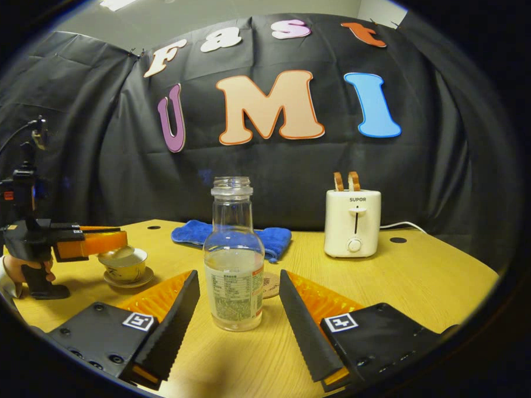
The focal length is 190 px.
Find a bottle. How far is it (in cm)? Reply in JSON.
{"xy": [233, 246], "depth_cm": 15.3}
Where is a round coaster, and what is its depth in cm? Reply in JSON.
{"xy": [271, 281], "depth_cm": 28.0}
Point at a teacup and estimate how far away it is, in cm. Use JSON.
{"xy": [123, 261], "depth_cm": 22.7}
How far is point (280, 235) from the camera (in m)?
0.49
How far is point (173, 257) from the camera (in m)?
0.40
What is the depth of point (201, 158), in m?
0.72
